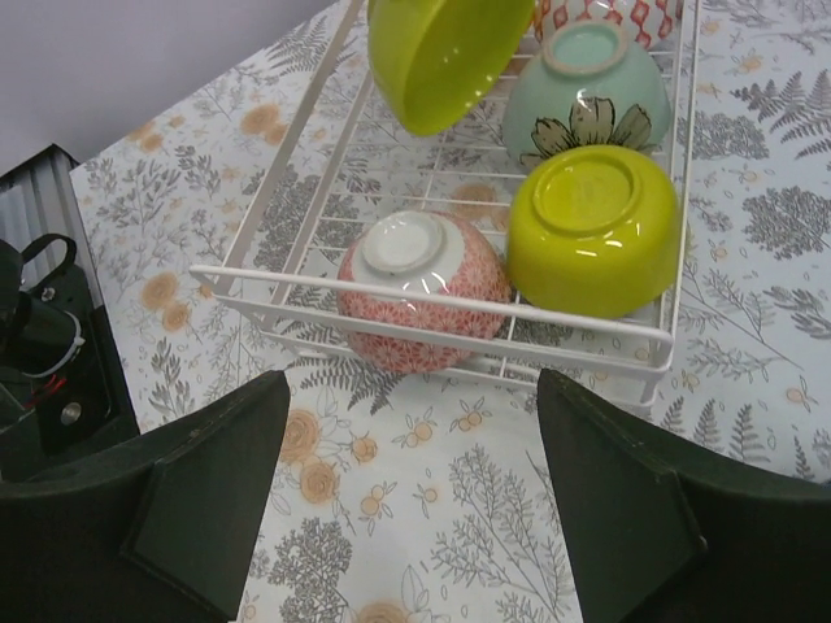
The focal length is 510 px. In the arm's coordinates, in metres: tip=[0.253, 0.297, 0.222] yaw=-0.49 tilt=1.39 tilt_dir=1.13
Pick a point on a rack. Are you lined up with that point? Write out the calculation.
Rack: pixel (379, 171)
Spot straight below the gripper: (494, 502)
Offset right in the image ≈ -0.086 m
Offset up in the image ≈ 0.294 m
Image right, in the arm's axes = (cos(yaw), sin(yaw)) = (cos(-0.49), sin(-0.49)) = (0.882, -0.471)
Image up, in the arm's axes = (-sin(yaw), cos(yaw)) = (0.471, 0.882)
Move = offset right × image right + offset up × image up = -0.086 × (0.882, -0.471) + 0.294 × (0.471, 0.882) = (0.063, 0.300) m
Goal = tip + move = (0.253, 0.297) + (0.063, 0.300) = (0.316, 0.597) m
Length of the move = √(0.063² + 0.300²) = 0.307 m
Lined up (within 0.02 m)? 0.307 ≥ 0.02, so no
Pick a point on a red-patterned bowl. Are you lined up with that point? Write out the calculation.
Red-patterned bowl: pixel (413, 252)
Spot straight below the gripper: (494, 502)
Offset right in the image ≈ -0.025 m
Offset up in the image ≈ 0.119 m
Image right, in the arm's axes = (cos(yaw), sin(yaw)) = (cos(-0.49), sin(-0.49)) = (0.882, -0.471)
Image up, in the arm's axes = (-sin(yaw), cos(yaw)) = (0.471, 0.882)
Move = offset right × image right + offset up × image up = -0.025 × (0.882, -0.471) + 0.119 × (0.471, 0.882) = (0.034, 0.117) m
Goal = tip + move = (0.253, 0.297) + (0.034, 0.117) = (0.287, 0.414) m
Length of the move = √(0.034² + 0.117²) = 0.122 m
Lined up (within 0.02 m)? 0.122 ≥ 0.02, so no
